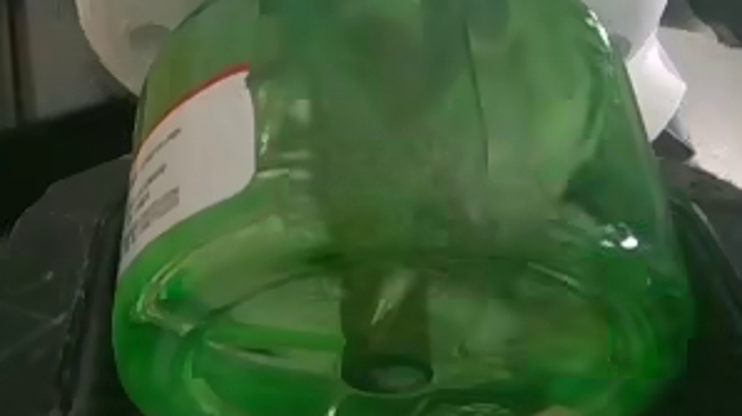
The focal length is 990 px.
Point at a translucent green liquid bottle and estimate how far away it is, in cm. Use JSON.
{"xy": [402, 267], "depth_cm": 6.2}
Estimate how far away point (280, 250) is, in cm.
6.2
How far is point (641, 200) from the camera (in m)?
0.068
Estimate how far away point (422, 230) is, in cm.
6.0
